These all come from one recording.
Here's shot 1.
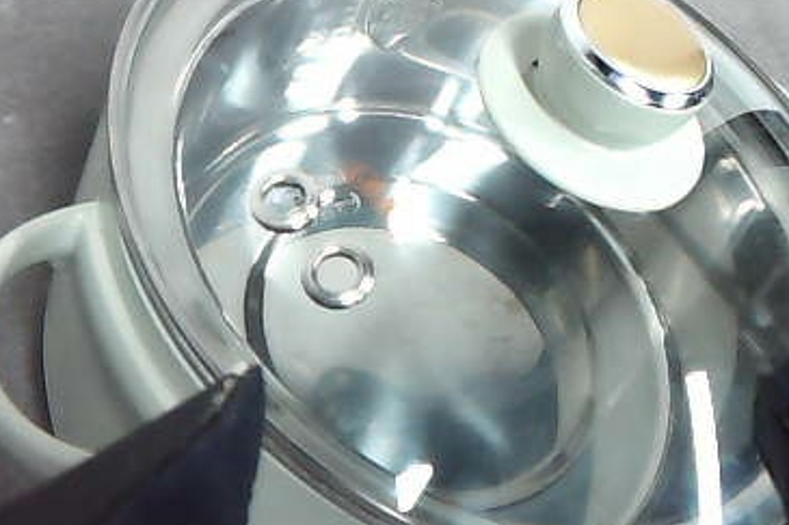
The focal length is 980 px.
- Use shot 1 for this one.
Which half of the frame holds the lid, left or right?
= right
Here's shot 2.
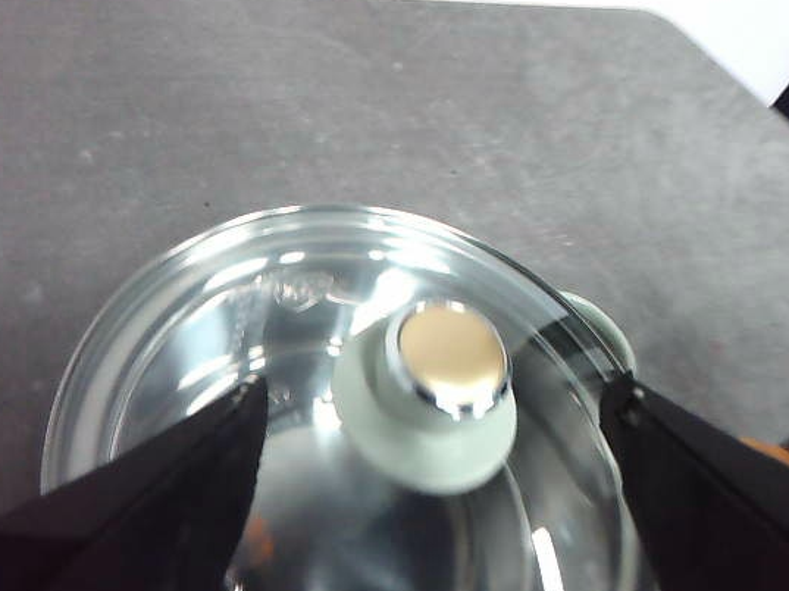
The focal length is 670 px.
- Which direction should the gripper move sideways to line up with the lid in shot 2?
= left
